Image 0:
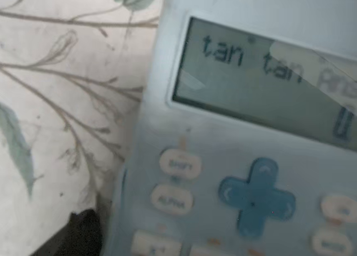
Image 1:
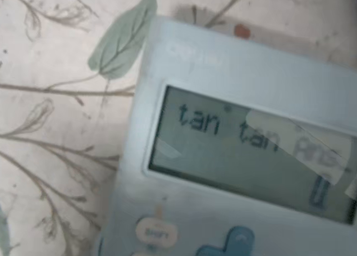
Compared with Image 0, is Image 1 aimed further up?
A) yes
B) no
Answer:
A
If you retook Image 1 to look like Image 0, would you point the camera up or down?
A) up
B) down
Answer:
B
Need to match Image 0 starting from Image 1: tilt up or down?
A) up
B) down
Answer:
B
